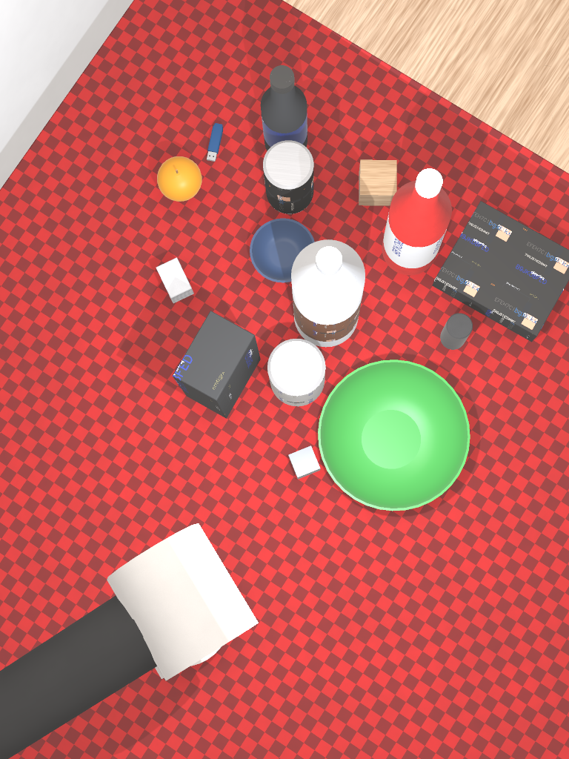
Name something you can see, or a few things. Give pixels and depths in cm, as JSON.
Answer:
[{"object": "cube", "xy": [304, 462], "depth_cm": 166.2}, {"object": "block", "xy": [377, 182], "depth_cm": 170.0}]

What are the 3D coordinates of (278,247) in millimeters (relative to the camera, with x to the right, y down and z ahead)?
(-9, -182, 1736)

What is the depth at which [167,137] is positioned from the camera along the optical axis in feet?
5.800

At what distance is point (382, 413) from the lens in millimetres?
1698

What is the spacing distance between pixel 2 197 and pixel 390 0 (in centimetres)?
126.7

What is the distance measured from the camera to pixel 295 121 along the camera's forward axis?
5.311 ft

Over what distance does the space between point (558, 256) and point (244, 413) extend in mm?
469

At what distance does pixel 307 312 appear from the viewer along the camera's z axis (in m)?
1.526

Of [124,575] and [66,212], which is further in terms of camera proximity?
[66,212]

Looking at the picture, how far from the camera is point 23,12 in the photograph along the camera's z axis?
5.340 feet

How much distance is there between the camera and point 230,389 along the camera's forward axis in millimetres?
1587

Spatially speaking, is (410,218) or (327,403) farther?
(327,403)

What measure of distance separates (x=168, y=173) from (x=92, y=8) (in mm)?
305

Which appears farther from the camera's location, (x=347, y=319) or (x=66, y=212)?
(x=66, y=212)

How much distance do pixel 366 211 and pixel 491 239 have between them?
0.179 metres

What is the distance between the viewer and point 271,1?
1795 millimetres

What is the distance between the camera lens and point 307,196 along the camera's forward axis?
1.694 m

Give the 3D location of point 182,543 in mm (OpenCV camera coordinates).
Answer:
(-86, 138, 1063)
